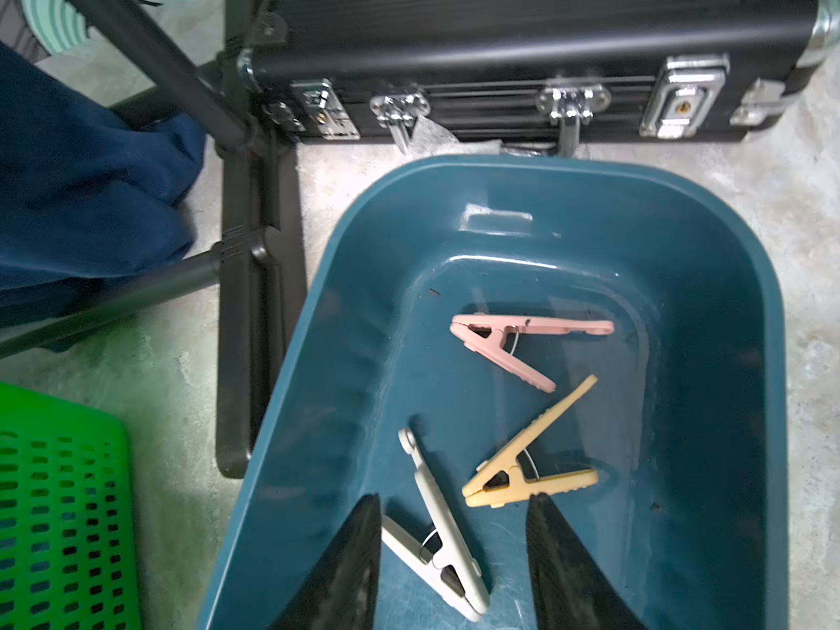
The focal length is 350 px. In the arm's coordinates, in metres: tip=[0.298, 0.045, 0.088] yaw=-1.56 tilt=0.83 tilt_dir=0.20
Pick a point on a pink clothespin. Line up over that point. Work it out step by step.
Pink clothespin: pixel (550, 326)
Spot straight below the gripper: (481, 485)
Offset right in the picture ≈ 0.037 m
Offset up in the picture ≈ 0.070 m
Picture right, in the arm's axes = (cos(yaw), sin(yaw)) = (cos(-1.56), sin(-1.56)) = (0.011, -1.000)
Picture up, in the arm's axes = (-sin(yaw), cos(yaw)) = (1.000, 0.011)
Move = offset right × picture right + offset up × picture up = 0.037 × (0.011, -1.000) + 0.070 × (1.000, 0.011) = (0.070, -0.036) m
New position = tip + move = (0.298, 0.045) + (0.070, -0.036) = (0.368, 0.009) m
Length of the move = √(0.070² + (-0.036)²) = 0.079 m
Lined up already (within 0.02 m)? 0.079 ≥ 0.02, so no
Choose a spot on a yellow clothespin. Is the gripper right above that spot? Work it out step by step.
Yellow clothespin: pixel (509, 456)
Spot straight below the gripper: (481, 485)
Offset right in the picture ≈ 0.014 m
Offset up in the picture ≈ 0.012 m
Picture right, in the arm's axes = (cos(yaw), sin(yaw)) = (cos(-1.56), sin(-1.56)) = (0.011, -1.000)
Picture up, in the arm's axes = (-sin(yaw), cos(yaw)) = (1.000, 0.011)
Move = offset right × picture right + offset up × picture up = 0.014 × (0.011, -1.000) + 0.012 × (1.000, 0.011) = (0.012, -0.014) m
New position = tip + move = (0.298, 0.045) + (0.012, -0.014) = (0.310, 0.031) m
Length of the move = √(0.012² + (-0.014)²) = 0.018 m
Lined up (within 0.02 m)? 0.018 < 0.02, so yes
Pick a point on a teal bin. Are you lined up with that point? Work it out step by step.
Teal bin: pixel (724, 272)
Spot straight below the gripper: (481, 485)
Offset right in the picture ≈ 0.099 m
Offset up in the picture ≈ 0.074 m
Picture right, in the arm's axes = (cos(yaw), sin(yaw)) = (cos(-1.56), sin(-1.56)) = (0.011, -1.000)
Picture up, in the arm's axes = (-sin(yaw), cos(yaw)) = (1.000, 0.011)
Move = offset right × picture right + offset up × picture up = 0.099 × (0.011, -1.000) + 0.074 × (1.000, 0.011) = (0.075, -0.098) m
New position = tip + move = (0.298, 0.045) + (0.075, -0.098) = (0.373, -0.053) m
Length of the move = √(0.075² + (-0.098)²) = 0.123 m
Lined up (within 0.02 m)? 0.123 ≥ 0.02, so no
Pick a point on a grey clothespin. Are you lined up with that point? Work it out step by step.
Grey clothespin: pixel (441, 528)
Spot straight below the gripper: (481, 485)
Offset right in the picture ≈ -0.018 m
Offset up in the picture ≈ -0.017 m
Picture right, in the arm's axes = (cos(yaw), sin(yaw)) = (cos(-1.56), sin(-1.56)) = (0.011, -1.000)
Picture up, in the arm's axes = (-sin(yaw), cos(yaw)) = (1.000, 0.011)
Move = offset right × picture right + offset up × picture up = -0.018 × (0.011, -1.000) + (-0.017) × (1.000, 0.011) = (-0.017, 0.018) m
New position = tip + move = (0.298, 0.045) + (-0.017, 0.018) = (0.281, 0.063) m
Length of the move = √((-0.017)² + 0.018²) = 0.025 m
Lined up (within 0.02 m)? 0.025 ≥ 0.02, so no
